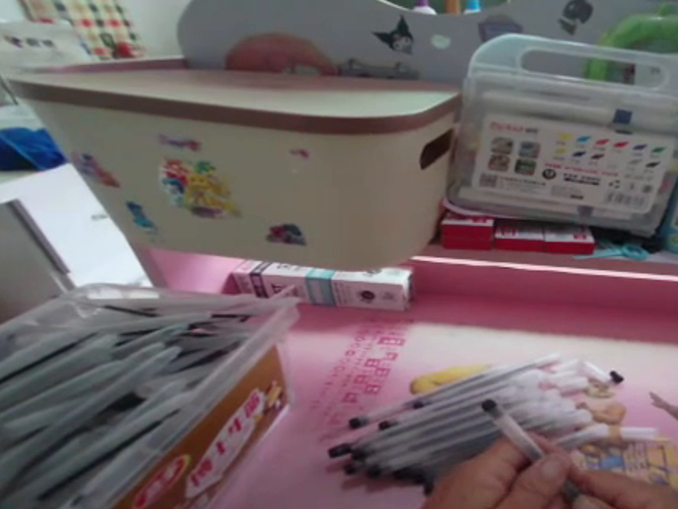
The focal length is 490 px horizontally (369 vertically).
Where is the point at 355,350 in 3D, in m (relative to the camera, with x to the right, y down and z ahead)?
(0.017, 0.120, 0.478)

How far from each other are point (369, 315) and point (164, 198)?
25.8 centimetres

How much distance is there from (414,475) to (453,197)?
261 millimetres

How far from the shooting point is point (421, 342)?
474 millimetres

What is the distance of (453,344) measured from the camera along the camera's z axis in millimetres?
462

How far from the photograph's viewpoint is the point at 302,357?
0.483 meters

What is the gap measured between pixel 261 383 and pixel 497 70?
31.6cm

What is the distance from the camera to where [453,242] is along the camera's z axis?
0.366 m

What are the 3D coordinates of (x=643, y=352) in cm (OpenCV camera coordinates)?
(27.9, 12.5, 39.8)

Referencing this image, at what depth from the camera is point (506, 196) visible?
35.6 centimetres

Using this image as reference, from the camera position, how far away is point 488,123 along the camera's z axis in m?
0.335

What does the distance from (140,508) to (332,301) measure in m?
0.309

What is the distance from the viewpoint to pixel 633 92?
0.942ft

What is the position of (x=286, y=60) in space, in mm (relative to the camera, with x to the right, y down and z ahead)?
(-36, -208, 445)

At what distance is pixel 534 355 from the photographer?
42.2 centimetres

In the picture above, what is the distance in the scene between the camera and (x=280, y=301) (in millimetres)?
367

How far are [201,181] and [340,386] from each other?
0.242 meters
